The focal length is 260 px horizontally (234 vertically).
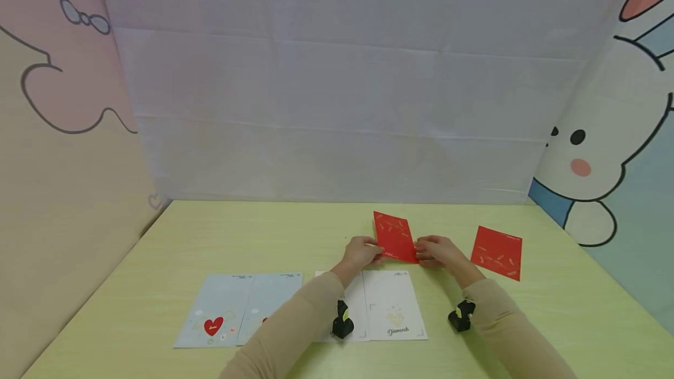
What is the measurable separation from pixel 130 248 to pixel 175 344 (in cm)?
26.4

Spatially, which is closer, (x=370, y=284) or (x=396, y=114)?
(x=370, y=284)

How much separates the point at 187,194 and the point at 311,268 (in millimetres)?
387

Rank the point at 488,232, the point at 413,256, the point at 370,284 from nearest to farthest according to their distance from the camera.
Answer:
the point at 370,284
the point at 413,256
the point at 488,232

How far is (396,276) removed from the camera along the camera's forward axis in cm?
51.6

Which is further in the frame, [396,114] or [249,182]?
[249,182]

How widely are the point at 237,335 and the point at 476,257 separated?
0.490m

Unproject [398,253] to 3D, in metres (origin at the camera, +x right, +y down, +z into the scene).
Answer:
(0.128, 0.147, 0.541)

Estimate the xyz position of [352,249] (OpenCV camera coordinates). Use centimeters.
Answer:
(2.8, 12.0, 47.2)

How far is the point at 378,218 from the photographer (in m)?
0.607

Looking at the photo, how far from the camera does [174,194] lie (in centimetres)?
66.9

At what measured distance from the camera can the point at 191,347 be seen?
0.406 metres

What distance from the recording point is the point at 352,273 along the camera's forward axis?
1.433 feet

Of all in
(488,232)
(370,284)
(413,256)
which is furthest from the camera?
(488,232)

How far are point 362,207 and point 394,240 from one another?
12.7cm

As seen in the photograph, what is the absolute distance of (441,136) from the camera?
0.604m

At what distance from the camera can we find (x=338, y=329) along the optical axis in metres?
0.399

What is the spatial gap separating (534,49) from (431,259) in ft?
1.727

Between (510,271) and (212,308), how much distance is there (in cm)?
57.4

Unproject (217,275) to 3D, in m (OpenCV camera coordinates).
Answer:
(-0.232, 0.185, 0.509)

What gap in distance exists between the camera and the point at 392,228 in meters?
0.597

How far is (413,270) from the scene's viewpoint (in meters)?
0.527

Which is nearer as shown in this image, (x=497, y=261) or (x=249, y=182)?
(x=497, y=261)
